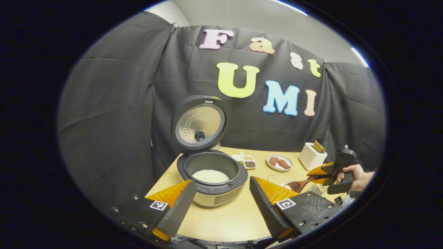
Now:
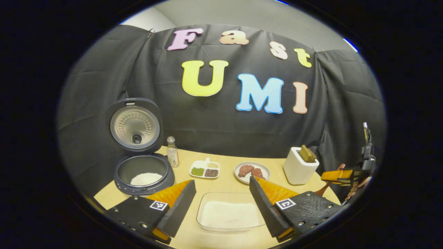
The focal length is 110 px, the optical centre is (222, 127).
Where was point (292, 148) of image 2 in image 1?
[306, 143]
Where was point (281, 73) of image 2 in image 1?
[298, 81]
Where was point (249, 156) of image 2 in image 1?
[270, 150]
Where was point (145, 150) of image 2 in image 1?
[203, 147]
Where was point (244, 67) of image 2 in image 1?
[270, 74]
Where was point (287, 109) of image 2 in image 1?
[300, 112]
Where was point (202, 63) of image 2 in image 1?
[236, 66]
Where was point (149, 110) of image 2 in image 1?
[221, 109]
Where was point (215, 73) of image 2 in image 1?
[248, 77]
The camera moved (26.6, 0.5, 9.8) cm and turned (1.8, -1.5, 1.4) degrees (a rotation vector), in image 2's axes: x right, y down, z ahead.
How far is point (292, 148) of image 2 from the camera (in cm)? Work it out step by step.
In image 1: (306, 143)
Lens distortion: too large to triangulate
Depth ≈ 54.4 cm
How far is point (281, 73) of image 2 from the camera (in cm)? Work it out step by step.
In image 1: (298, 81)
Lens distortion: too large to triangulate
Depth ≈ 68.5 cm
